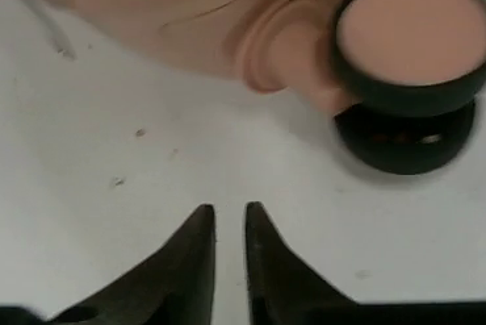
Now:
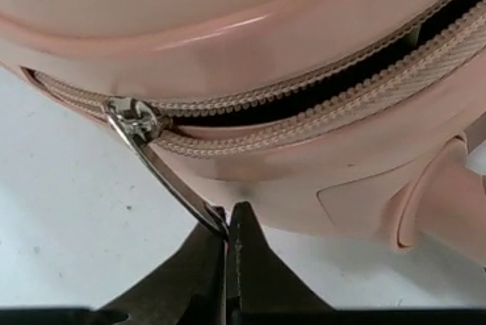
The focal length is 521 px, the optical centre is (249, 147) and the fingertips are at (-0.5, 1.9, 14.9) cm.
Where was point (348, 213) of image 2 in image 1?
[198, 53]
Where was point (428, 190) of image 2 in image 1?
[272, 40]
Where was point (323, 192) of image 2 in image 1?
[164, 28]
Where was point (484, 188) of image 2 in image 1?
[318, 43]
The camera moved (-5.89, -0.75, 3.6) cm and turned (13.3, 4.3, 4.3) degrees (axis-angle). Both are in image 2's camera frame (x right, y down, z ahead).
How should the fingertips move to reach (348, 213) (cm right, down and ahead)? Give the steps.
Match in image 1: (198, 53)
Lens distortion: small
Corrected for the turn = (198, 53) rotated by (-13.3, -4.3, -4.3) degrees = (157, 180)
Disparity in x = 157 − 348 = -191 px
Pixels from centre = 157 − 249 = -92 px
Depth = (focal length × move right − pixels from centre × move ahead) / disparity = (521 × (-5.89) − (-92) × 3.6) / (-191) = (-3068.69 − (-331.2)) / (-191) = -2737.49 / (-191) = 14.3 cm
Right of the camera = (x − centre x) × depth / focal length = (348 − 249) × 14.3 / 521 = 2.7 cm
Down from the camera = (y − centre y) × depth / focal length = (213 − 147) × 14.3 / 521 = 1.8 cm
Offset = (right, down, depth) − fingertips = (2.7, 1.8, 14.3) − (-0.5, 1.9, 14.9) = (3.2, -0.1, -0.6) cm
Is that point where the fingertips would close? maybe
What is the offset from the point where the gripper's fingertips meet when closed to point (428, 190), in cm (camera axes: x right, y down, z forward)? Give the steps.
Match in image 1: (272, 40)
Lens distortion: small
Corrected for the turn = (272, 40) rotated by (-13.3, -4.3, -4.3) degrees = (229, 162)
Disparity in x = 229 − 428 = -199 px
Pixels from centre = 229 − 249 = -20 px
Depth = (focal length × move right − pixels from centre × move ahead) / disparity = (521 × (-5.89) − (-20) × 3.6) / (-199) = (-3068.69 − (-72)) / (-199) = -2996.69 / (-199) = 15.1 cm
Right of the camera = (x − centre x) × depth / focal length = (428 − 249) × 15.1 / 521 = 5.2 cm
Down from the camera = (y − centre y) × depth / focal length = (190 − 147) × 15.1 / 521 = 1.2 cm
Offset = (right, down, depth) − fingertips = (5.2, 1.2, 15.1) − (-0.5, 1.9, 14.9) = (5.7, -0.7, 0.2) cm
Is that point where the fingertips would close? no
